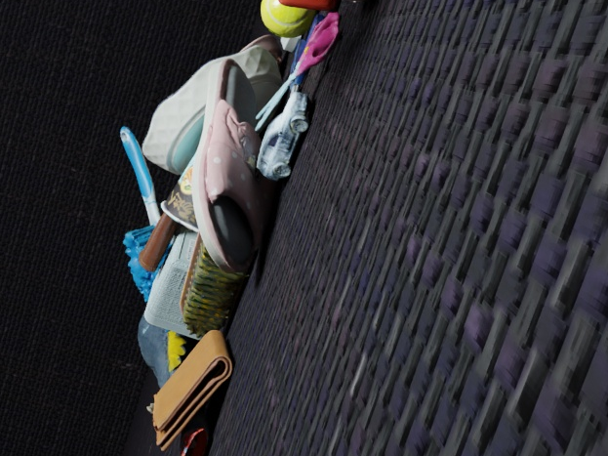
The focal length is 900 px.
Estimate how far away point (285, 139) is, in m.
0.817
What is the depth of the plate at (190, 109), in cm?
113.1
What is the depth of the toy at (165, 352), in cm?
137.4
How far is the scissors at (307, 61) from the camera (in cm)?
83.1
